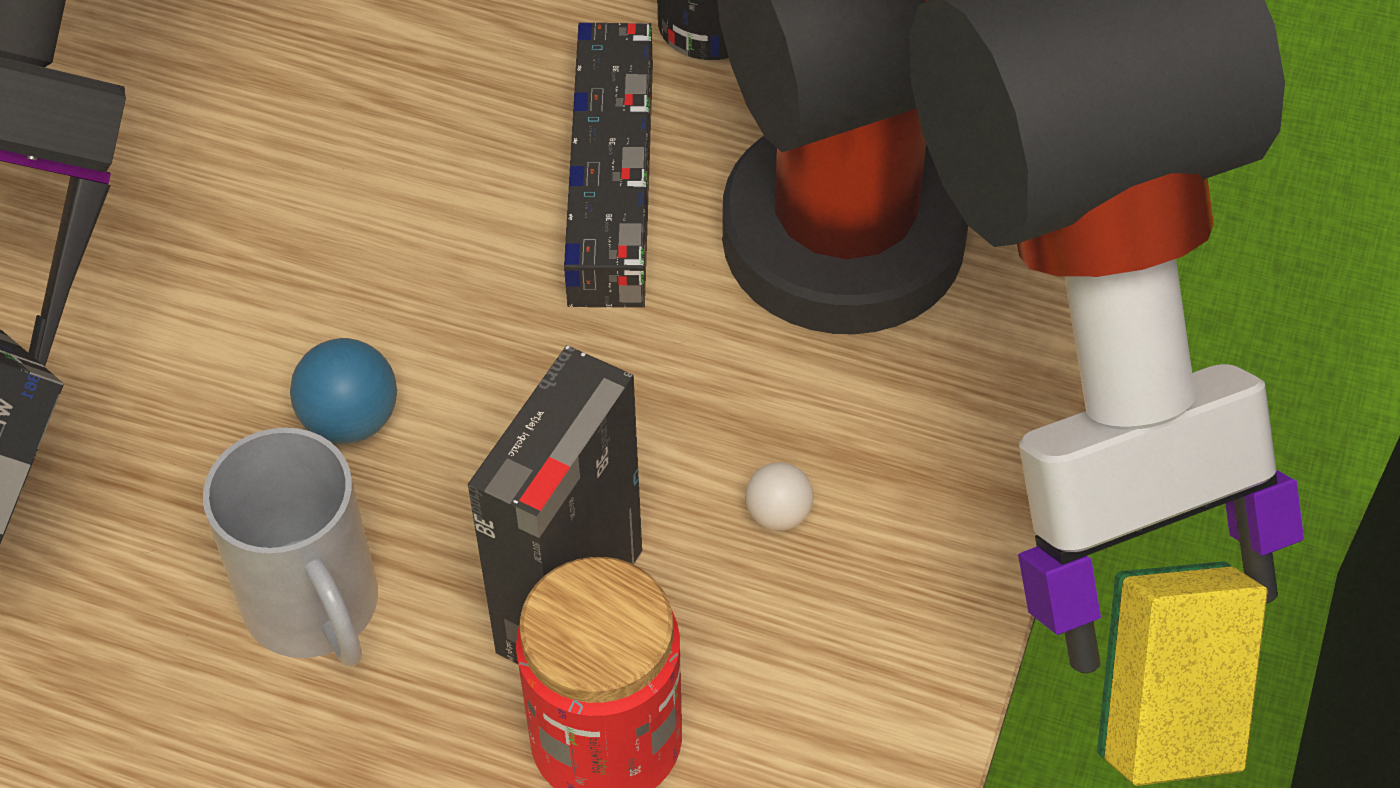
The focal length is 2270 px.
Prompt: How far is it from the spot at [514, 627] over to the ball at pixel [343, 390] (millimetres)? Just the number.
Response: 166

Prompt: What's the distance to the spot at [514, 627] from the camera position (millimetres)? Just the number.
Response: 1119

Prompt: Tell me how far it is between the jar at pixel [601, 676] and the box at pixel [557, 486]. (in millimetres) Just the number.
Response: 87

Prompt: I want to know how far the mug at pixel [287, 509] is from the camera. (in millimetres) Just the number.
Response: 1165

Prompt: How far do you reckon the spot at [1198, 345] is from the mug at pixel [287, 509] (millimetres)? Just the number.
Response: 1227

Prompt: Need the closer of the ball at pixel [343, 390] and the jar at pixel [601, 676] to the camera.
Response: jar

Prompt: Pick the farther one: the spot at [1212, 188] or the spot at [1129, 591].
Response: spot at [1212, 188]

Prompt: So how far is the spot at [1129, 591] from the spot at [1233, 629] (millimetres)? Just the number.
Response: 50

